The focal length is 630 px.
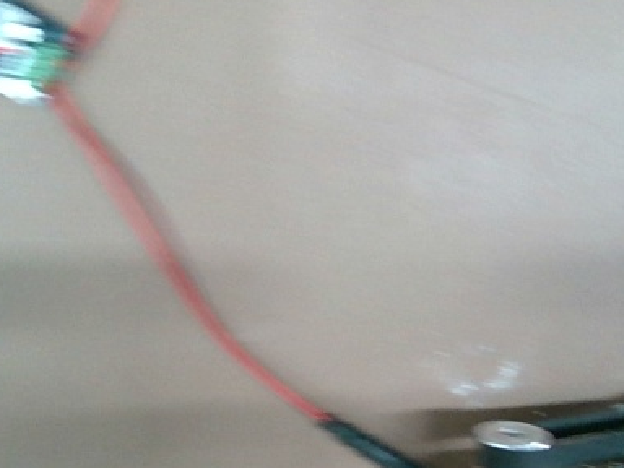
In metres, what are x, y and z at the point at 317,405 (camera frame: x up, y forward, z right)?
(-0.082, 0.299, 0.003)

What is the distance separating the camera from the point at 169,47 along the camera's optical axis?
0.942 feet

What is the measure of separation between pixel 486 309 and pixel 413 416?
6.4 cm

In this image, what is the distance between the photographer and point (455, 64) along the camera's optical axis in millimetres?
294

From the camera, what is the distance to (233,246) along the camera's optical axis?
0.963 ft

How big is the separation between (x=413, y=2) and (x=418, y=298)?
137 millimetres

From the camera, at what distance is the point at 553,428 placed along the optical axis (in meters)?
0.264

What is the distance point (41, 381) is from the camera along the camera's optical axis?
0.959 feet

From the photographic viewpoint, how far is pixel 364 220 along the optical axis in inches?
11.64

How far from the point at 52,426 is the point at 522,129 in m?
0.259

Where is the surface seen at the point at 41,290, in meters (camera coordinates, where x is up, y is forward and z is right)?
(-0.025, 0.290, -0.119)

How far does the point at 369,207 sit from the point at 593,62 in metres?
0.130

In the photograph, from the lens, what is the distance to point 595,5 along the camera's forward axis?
0.295 m

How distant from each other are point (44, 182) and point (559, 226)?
0.784ft

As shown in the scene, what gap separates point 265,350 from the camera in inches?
11.68

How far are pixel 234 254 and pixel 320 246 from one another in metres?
0.040

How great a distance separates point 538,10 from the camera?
0.294 m

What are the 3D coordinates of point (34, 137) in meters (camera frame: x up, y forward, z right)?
(0.041, 0.287, -0.119)
